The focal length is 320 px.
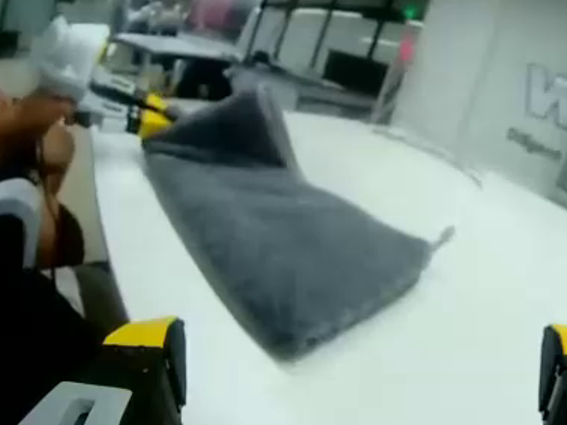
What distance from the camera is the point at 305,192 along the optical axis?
0.315 m

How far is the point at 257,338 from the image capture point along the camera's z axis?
7.72 inches

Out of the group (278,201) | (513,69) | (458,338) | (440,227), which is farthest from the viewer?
(513,69)

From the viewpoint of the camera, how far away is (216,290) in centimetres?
22.7

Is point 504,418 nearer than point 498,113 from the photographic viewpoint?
Yes

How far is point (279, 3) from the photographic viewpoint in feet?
14.969

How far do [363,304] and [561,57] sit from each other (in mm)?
2921

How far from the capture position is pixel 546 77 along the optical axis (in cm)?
179.1

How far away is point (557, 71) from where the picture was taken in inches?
67.15

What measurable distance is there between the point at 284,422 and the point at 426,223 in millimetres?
361

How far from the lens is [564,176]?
169.2 centimetres

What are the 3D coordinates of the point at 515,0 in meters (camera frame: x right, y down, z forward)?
(1.953, -1.881, 1.797)

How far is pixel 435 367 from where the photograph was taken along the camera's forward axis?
19.1 cm

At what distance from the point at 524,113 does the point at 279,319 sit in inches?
111.65

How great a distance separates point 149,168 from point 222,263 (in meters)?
0.199

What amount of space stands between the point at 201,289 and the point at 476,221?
18.18 inches

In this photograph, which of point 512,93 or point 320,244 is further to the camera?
point 512,93

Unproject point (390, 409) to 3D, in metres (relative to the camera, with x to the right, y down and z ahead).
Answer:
(0.056, 0.120, 0.158)

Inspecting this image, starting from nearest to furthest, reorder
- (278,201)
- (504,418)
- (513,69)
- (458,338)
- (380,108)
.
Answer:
(504,418)
(458,338)
(278,201)
(513,69)
(380,108)

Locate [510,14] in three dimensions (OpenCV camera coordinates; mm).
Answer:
(1910, -1746, 1867)

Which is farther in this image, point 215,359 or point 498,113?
point 498,113

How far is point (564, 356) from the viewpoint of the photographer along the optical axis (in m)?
0.060

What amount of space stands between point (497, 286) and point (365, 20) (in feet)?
13.359
